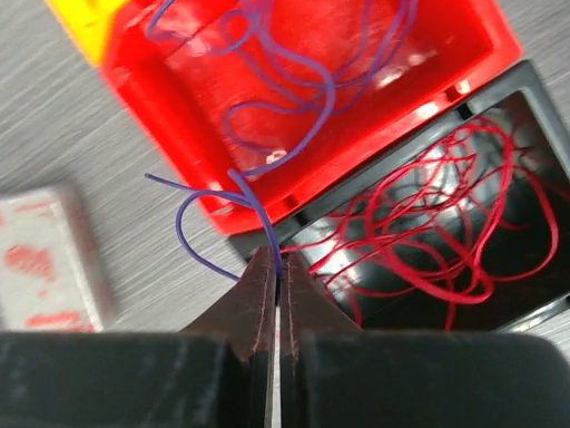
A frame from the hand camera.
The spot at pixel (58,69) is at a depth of 0.278 m.
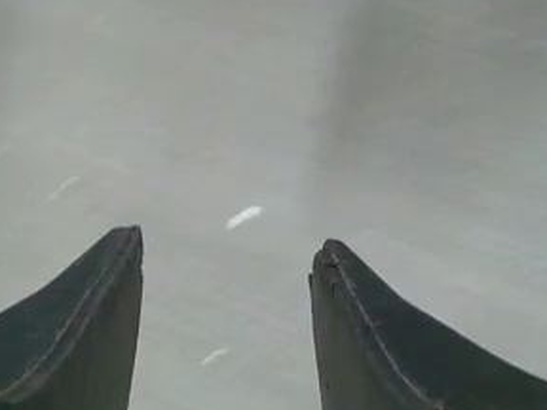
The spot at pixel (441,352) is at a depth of 0.089 m.
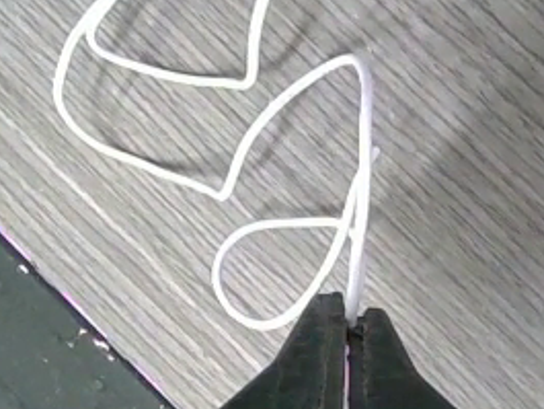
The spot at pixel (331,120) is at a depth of 0.166 m.
